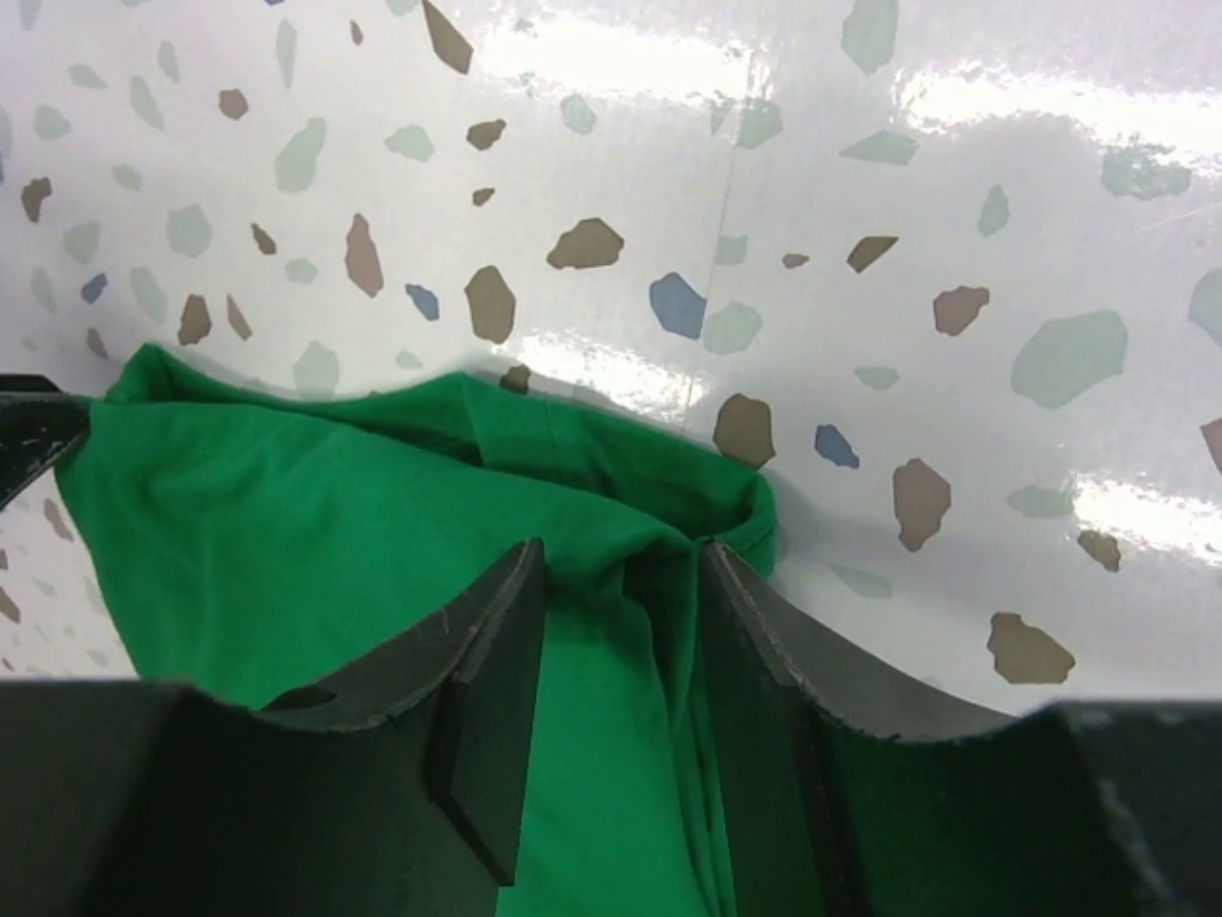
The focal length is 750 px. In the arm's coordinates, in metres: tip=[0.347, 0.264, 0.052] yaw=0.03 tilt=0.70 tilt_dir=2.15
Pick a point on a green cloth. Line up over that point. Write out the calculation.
Green cloth: at (270, 535)
Where the gripper would land: (661, 523)
Gap right in the image: about -0.123 m
Gap up in the image: about -0.021 m
Image right, in the arm's axes = (cos(yaw), sin(yaw)) = (cos(0.03), sin(0.03)) = (1.000, 0.030)
Image up, in the arm's axes = (-sin(yaw), cos(yaw)) = (-0.030, 1.000)
Move = gap right * image right + gap up * image up = -0.123 * (1.000, 0.030) + (-0.021) * (-0.030, 1.000) = (-0.122, -0.025) m
Goal = tip + move = (0.347, 0.264) + (-0.122, -0.025) = (0.225, 0.239) m
Length of the move = sqrt((-0.122)^2 + (-0.025)^2) = 0.125 m
Already lined up (within 0.02 m)? 0.125 >= 0.02, so no
